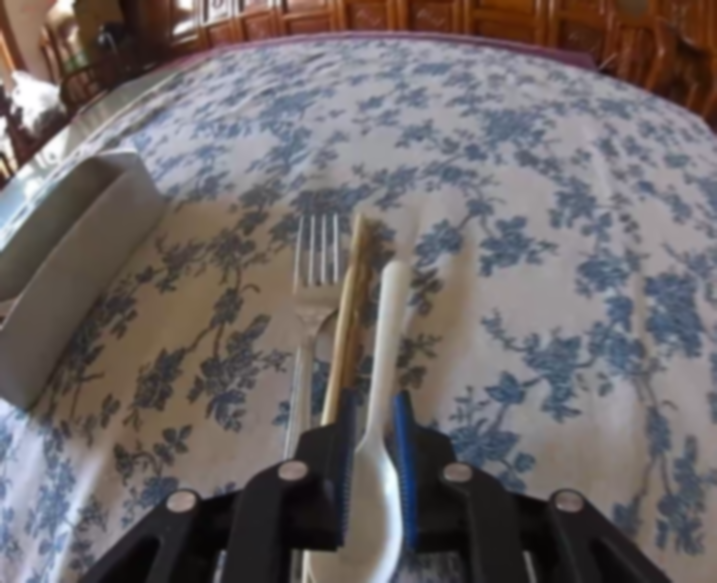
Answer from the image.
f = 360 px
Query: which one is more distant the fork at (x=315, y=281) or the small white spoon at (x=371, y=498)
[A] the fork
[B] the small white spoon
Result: [A]
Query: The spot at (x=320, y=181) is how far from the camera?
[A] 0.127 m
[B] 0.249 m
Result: [B]
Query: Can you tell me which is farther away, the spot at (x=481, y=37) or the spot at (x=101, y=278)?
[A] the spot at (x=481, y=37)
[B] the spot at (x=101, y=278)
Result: [A]
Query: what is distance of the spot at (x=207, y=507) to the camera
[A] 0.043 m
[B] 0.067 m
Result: [B]
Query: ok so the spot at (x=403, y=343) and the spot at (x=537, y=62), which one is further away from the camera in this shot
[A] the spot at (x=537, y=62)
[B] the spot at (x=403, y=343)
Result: [A]
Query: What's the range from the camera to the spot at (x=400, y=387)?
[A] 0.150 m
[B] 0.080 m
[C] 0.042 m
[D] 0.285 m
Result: [A]
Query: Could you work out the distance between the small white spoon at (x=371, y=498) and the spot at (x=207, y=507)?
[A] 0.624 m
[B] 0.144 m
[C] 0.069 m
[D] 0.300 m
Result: [C]
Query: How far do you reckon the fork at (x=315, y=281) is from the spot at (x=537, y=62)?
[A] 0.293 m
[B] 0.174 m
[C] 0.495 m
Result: [C]
